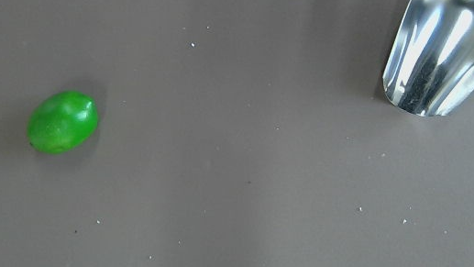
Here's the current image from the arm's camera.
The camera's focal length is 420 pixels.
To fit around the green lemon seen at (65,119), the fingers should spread 6.6 centimeters.
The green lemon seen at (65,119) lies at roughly 39.0 centimeters from the camera.
